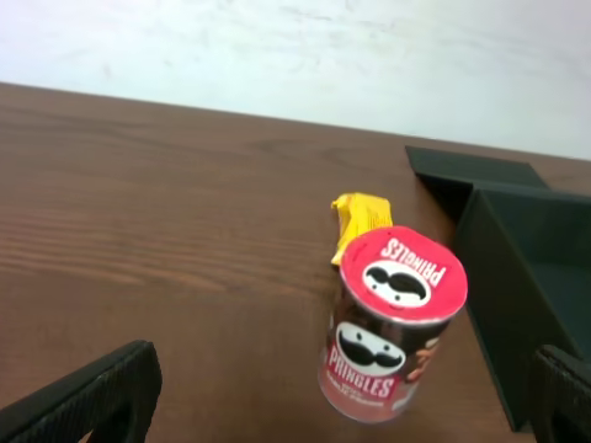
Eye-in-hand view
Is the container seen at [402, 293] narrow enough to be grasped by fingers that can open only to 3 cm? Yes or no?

no

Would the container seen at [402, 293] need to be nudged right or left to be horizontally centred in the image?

left

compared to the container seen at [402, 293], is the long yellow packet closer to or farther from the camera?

farther

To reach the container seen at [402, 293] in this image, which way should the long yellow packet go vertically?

down

